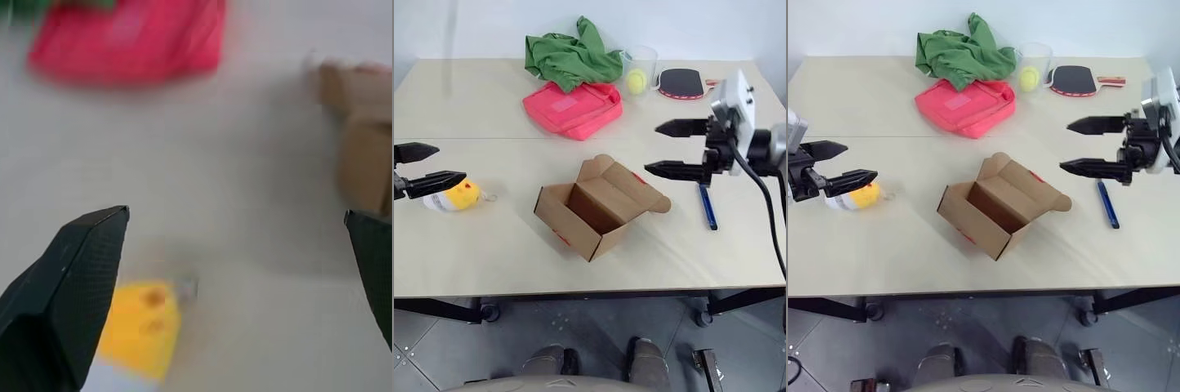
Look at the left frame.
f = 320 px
[request] i need the depth for the point at (362, 72)
(Unit: mm) Leave out the unit.
[reply] 322
[request] What's the distance from my viewpoint to the point at (210, 73)? (Unit: mm) Leave out the unit.
[reply] 359
[request] Is the point at (85, 341) farther from the camera than the point at (193, 56)?
[reply] no
[request] Depth-wise, the point at (386, 314) or the point at (150, 18): which comes first?
[reply] point at (386, 314)
[request] Guess how far the point at (198, 20) is from the lens. (Unit: mm) Leave out the unit.
[reply] 375
